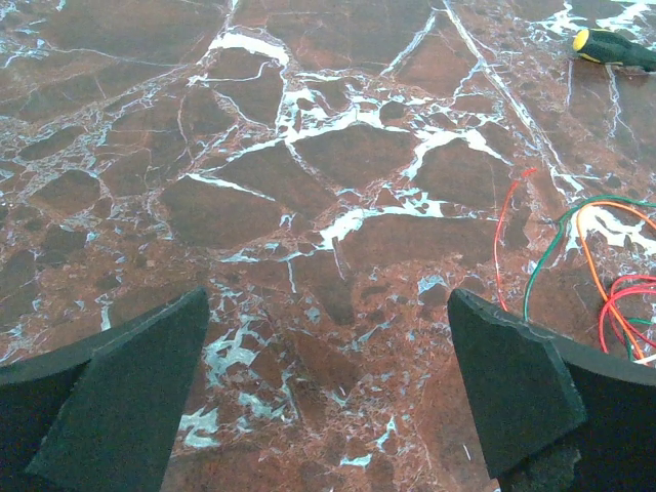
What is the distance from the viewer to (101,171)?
0.244 metres

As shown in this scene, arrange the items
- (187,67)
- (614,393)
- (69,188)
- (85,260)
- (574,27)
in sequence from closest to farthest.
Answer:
1. (614,393)
2. (85,260)
3. (69,188)
4. (187,67)
5. (574,27)

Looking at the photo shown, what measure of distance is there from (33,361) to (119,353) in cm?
1.6

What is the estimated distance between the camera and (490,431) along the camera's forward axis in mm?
114

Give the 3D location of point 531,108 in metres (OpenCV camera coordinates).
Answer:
(0.164, -0.113, 0.323)

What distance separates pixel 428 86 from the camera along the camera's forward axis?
32.1 cm

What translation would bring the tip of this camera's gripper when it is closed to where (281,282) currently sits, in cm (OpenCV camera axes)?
(-2.0, 0.1, 7.3)

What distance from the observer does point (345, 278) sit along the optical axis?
0.228 meters

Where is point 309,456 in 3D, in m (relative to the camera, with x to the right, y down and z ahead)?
(-0.009, 0.095, 0.182)

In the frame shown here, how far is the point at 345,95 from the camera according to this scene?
304 mm

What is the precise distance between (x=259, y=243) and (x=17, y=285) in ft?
0.411

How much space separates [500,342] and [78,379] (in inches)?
3.88

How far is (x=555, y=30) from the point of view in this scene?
386 millimetres

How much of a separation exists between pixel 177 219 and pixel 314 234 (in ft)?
0.263

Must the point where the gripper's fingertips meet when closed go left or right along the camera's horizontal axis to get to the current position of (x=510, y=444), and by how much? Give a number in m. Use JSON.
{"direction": "right", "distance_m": 0.053}

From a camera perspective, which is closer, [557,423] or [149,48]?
[557,423]

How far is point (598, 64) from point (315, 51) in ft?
0.863

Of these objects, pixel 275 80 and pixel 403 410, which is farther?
pixel 275 80

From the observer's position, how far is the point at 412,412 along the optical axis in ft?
0.644

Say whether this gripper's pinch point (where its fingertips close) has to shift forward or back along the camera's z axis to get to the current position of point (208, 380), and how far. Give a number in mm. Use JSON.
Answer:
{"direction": "forward", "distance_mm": 43}

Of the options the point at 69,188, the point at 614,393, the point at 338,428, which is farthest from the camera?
the point at 69,188

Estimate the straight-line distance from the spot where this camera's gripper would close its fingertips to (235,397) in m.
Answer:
0.077

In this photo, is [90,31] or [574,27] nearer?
[90,31]

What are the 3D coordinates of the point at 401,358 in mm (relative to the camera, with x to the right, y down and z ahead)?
(38, 58, 209)

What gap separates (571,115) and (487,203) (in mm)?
134

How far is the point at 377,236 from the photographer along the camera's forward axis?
245mm

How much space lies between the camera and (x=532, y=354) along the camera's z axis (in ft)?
0.296
